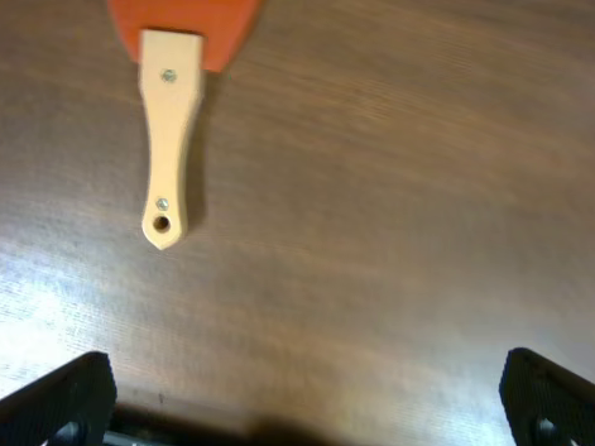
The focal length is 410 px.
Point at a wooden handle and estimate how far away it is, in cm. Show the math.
Location: (171, 73)
Opposite edges: (171, 32), (171, 244)
Size in pixels = 244 - 32 = 212 px
True size ≈ 12.5 cm
Distance = focal length * true size / size in pixels = 410 * 12.5 / 212 = 24.2 cm
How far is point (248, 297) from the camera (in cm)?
28.0
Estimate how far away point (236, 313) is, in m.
0.282
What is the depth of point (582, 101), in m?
0.252
